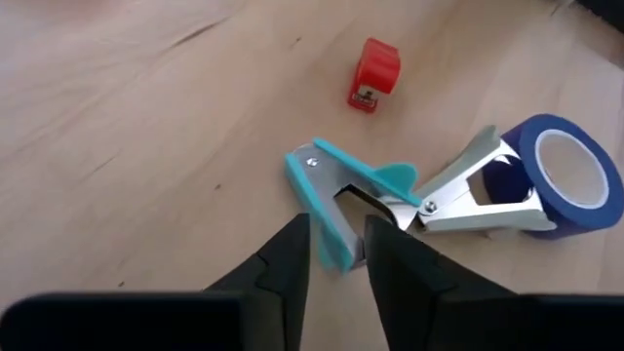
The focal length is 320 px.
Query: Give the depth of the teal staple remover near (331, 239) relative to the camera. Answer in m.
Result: 0.113 meters
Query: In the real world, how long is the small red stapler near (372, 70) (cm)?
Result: 3.6 centimeters
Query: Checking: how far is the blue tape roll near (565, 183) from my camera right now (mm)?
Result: 150 millimeters
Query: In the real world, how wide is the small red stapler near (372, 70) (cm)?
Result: 2.1 centimeters
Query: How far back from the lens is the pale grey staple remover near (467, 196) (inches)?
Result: 5.4 inches
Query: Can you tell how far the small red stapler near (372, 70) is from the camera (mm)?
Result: 150 millimeters
